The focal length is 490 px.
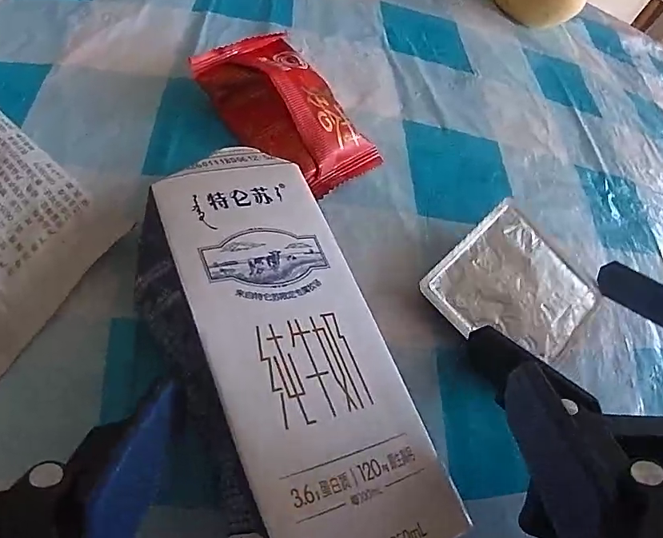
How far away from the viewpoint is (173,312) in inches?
4.86

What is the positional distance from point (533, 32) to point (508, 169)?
18.1 centimetres

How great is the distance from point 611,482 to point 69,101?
21.8 cm

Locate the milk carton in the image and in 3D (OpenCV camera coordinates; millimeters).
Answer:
(305, 387), at (-6, 28, 115)

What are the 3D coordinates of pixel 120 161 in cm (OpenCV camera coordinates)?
(-8.0, -4.0, 17.0)

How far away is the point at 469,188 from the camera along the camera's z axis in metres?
0.217

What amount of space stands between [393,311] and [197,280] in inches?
3.12

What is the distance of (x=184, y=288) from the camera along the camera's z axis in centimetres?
11.7

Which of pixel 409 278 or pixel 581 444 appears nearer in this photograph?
pixel 581 444

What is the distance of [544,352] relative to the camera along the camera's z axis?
0.175 meters

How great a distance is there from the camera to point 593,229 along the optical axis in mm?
235

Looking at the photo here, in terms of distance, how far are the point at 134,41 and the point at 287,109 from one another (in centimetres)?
9.4

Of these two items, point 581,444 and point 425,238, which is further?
point 425,238

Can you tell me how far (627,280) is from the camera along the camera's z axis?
0.198 metres

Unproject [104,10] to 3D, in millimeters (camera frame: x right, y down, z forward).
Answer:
(-118, -131, 207)

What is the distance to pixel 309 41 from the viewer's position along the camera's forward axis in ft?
0.776

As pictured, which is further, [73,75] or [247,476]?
[73,75]

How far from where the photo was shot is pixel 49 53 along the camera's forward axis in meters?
0.184
